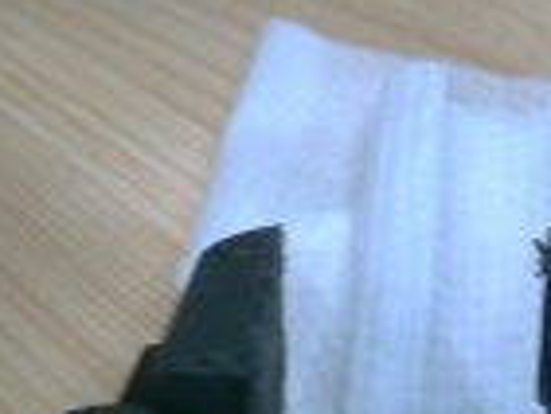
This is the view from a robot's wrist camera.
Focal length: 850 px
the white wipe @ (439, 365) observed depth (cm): 13.9
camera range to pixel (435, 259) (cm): 15.1
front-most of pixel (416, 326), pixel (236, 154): pixel (416, 326)
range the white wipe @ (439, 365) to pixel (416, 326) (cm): 0.8
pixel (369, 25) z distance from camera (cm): 19.2
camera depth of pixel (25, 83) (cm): 19.8
